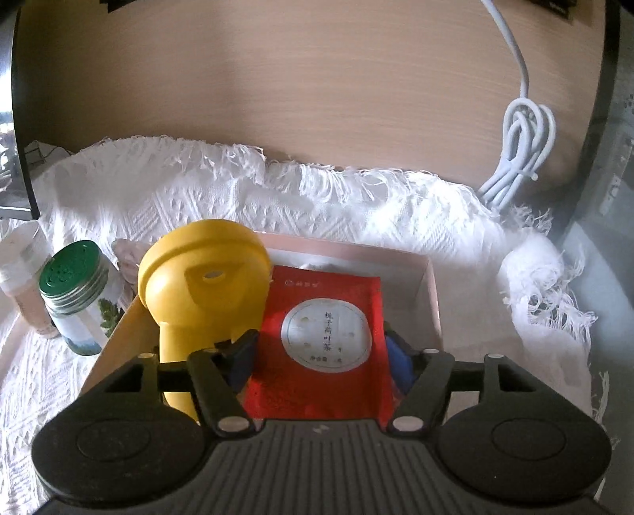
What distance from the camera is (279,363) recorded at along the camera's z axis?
4.82 inches

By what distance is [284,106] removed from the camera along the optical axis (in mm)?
253

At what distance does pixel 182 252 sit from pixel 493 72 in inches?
11.05

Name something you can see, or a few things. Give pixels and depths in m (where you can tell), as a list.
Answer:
- coiled white cable (519, 155)
- pink box (430, 285): 0.194 m
- yellow funnel (206, 285): 0.143 m
- red tea packet (325, 317)

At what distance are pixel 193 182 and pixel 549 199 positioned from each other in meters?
0.351

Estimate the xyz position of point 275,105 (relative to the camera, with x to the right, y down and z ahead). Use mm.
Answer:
(-46, -155, 253)

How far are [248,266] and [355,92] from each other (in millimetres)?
188

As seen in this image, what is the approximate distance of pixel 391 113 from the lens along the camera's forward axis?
0.241m

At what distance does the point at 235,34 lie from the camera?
8.10 inches

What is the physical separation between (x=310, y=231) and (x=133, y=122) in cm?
25.8

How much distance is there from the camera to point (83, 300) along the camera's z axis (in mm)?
163

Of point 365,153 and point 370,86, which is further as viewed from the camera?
point 365,153

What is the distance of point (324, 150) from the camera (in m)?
0.278

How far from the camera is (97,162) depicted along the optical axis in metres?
0.259

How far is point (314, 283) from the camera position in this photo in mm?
159

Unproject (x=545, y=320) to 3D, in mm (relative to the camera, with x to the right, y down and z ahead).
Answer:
(146, 35, 152)

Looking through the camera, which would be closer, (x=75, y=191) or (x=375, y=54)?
(x=375, y=54)

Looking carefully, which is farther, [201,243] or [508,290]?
[508,290]
